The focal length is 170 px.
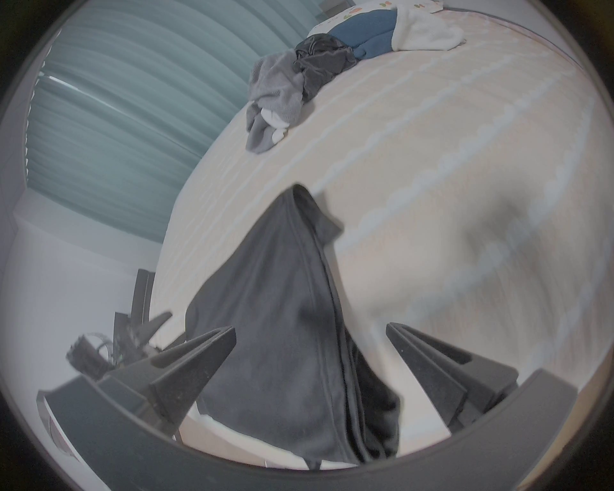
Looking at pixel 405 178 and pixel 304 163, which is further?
pixel 304 163

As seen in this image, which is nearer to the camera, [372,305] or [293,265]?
[372,305]

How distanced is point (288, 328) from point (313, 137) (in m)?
0.242

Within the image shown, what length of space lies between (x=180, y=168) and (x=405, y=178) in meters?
1.896

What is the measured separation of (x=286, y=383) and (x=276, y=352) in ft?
0.092

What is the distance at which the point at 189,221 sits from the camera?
1.701 feet

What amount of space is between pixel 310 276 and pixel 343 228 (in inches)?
2.00

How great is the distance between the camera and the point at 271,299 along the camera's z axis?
14.7 cm

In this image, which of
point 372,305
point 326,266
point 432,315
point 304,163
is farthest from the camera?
point 304,163

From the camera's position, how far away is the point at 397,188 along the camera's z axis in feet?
0.400

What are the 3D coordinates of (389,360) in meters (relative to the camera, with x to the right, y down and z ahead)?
(0.054, 0.075, 0.089)

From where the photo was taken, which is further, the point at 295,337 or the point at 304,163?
the point at 304,163

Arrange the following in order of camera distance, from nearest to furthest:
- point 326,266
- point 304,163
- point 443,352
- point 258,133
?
point 443,352 < point 326,266 < point 304,163 < point 258,133

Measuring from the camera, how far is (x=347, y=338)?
0.359ft

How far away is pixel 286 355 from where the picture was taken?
0.399 ft

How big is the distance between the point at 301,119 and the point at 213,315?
0.352 meters

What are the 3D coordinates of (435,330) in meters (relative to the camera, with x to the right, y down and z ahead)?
(0.079, 0.052, 0.079)

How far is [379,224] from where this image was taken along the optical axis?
0.124 metres

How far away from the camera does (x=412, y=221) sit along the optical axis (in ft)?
0.357

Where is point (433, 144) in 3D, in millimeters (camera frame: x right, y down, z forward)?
(112, -90, 110)

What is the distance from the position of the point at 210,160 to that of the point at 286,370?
2.970 ft

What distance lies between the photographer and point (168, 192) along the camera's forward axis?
1.452 m

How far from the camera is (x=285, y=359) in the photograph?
0.396ft
